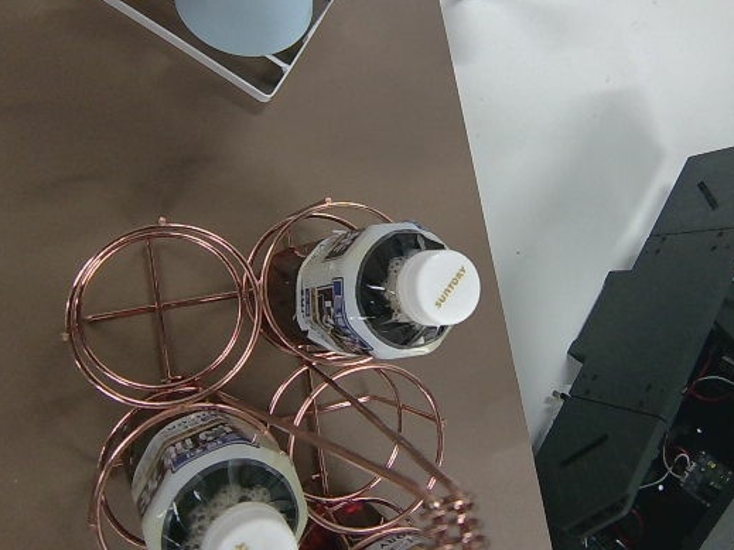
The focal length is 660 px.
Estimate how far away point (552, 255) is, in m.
0.67
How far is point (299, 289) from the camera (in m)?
0.35
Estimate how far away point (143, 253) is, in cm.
41.5
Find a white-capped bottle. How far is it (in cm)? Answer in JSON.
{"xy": [398, 287], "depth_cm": 27.3}
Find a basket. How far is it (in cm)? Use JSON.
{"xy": [163, 311], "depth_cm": 41.6}
